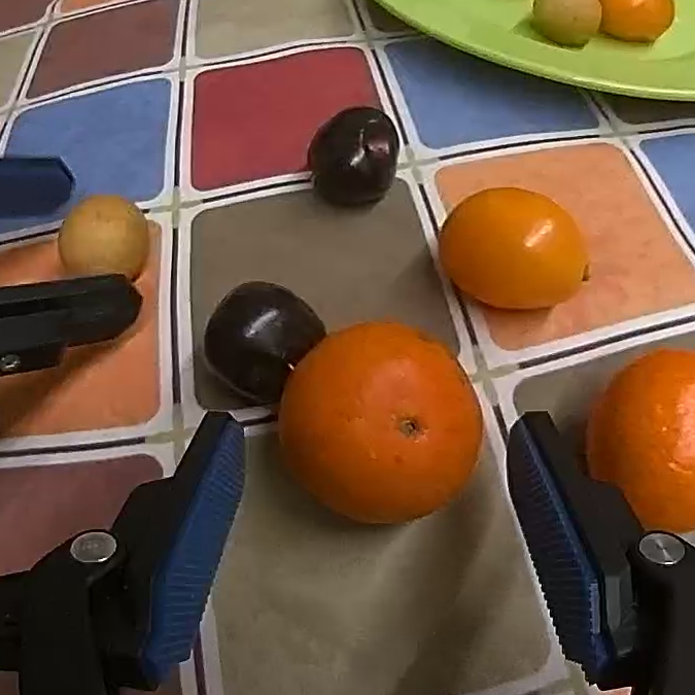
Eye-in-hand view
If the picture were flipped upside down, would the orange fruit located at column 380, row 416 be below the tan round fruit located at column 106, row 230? no
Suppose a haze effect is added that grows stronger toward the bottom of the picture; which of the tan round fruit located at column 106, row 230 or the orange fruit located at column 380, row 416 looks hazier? the orange fruit
